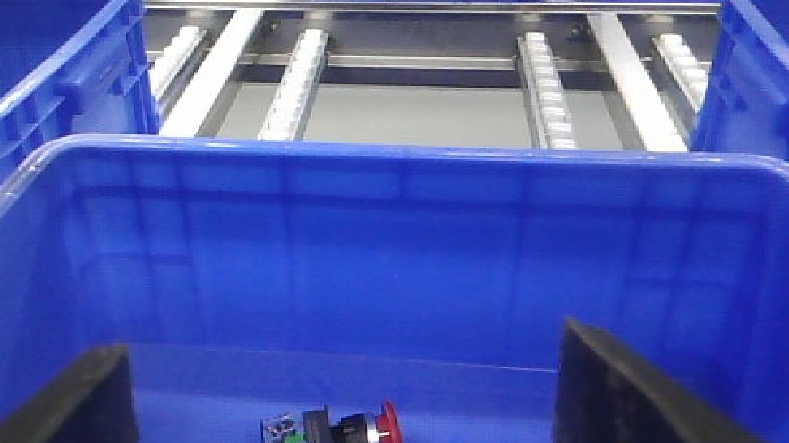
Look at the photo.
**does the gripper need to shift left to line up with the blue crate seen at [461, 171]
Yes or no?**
no

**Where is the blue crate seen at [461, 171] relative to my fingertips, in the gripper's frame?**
72 millimeters right; 76 millimeters down; 307 millimeters forward

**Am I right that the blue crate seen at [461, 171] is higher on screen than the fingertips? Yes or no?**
yes

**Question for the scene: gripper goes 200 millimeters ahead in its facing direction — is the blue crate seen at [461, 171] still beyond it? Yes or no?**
yes

